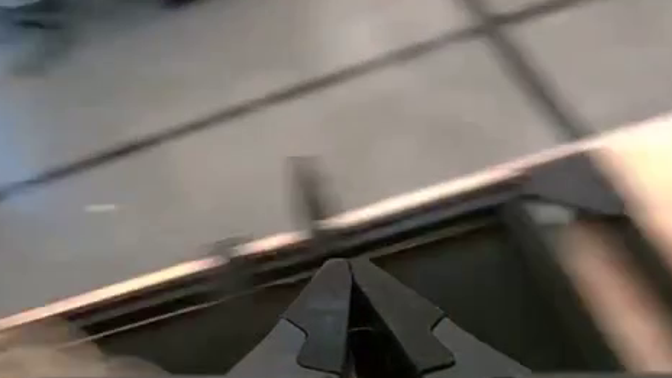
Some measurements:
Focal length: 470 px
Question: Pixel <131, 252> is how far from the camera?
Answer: Around 1.56 m

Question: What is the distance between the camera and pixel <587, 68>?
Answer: Around 1.62 m

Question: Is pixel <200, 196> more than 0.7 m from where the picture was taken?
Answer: Yep

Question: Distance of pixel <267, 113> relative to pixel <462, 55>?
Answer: Around 0.77 m

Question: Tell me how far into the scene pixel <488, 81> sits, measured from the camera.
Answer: Around 1.68 m

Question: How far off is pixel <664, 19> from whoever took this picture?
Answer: Around 1.69 m

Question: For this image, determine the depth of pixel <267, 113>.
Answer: Around 1.86 m

